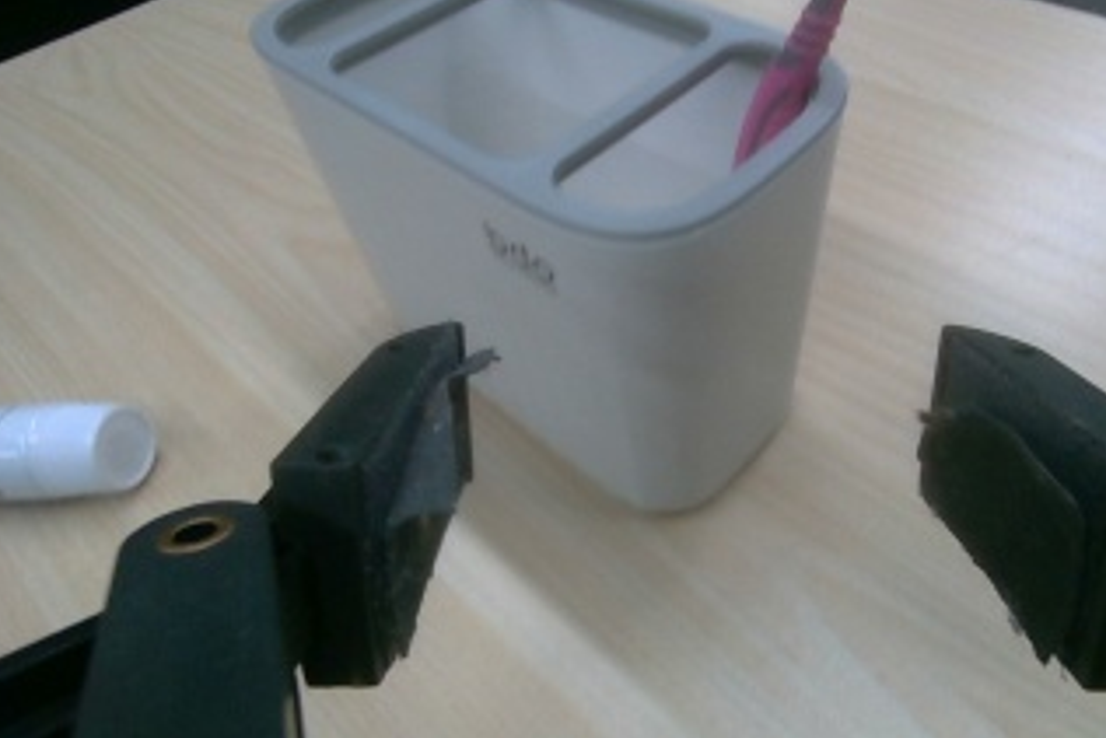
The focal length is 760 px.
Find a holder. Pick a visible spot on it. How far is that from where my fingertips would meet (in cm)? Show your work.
Where the fingertips would meet: pixel (688, 365), depth ~ 11.2 cm
Holder: pixel (572, 285), depth ~ 15.4 cm
Ahead = object depth - fingertip depth = 15.4 - 11.2 = 4.2 cm
Right of the fingertips ~ -2.0 cm
Down from the fingertips ~ -1.4 cm
Straight-line distance = sqrt(ahead**2 + right**2 + down**2) = sqrt(4.2**2 + (-2.0)**2 + (-1.4)**2) = 4.9 cm
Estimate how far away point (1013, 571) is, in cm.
8.1
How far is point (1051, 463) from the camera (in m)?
0.076
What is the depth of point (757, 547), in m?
0.212
